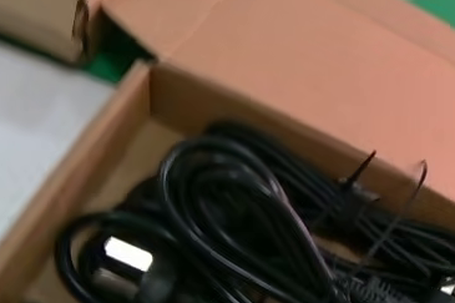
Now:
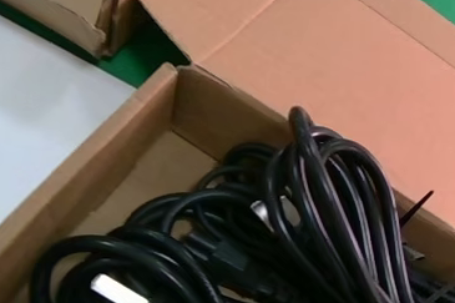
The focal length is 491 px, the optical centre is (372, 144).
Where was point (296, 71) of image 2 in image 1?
[252, 55]
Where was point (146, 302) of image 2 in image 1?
[151, 257]
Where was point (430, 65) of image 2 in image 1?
[376, 34]
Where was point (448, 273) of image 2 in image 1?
[402, 207]
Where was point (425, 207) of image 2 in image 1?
[376, 156]
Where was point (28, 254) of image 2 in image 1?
[50, 231]
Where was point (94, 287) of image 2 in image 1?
[107, 250]
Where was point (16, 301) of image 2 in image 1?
[45, 272]
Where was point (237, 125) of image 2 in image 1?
[207, 107]
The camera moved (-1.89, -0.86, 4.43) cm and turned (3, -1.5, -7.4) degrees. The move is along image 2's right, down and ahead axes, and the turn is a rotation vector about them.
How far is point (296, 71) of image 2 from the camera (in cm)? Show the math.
In image 1: (252, 55)
Lens distortion: small
With the camera's turn undone = (252, 55) rotated by (-3, 1.5, 7.4) degrees = (277, 68)
Shift in x = 277 - 296 = -19 px
Pixels from centre = 277 - 372 = -95 px
Depth = (focal length * move right - pixels from centre * move ahead) / shift = (491 * (-1.89) - (-95) * 4.43) / (-19) = (-927.99 - (-420.85)) / (-19) = -507.14 / (-19) = 26.7 cm
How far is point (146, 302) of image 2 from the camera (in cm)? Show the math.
In image 1: (151, 257)
Lens distortion: small
With the camera's turn undone = (151, 257) rotated by (-3, 1.5, 7.4) degrees = (149, 254)
Shift in y = 254 - 302 = -48 px
Pixels from centre = 254 - 144 = 110 px
Depth = (focal length * move down - pixels from centre * move ahead) / shift = (491 * (-0.86) - 110 * 4.43) / (-48) = (-422.26 - 487.3) / (-48) = -909.56 / (-48) = 18.9 cm
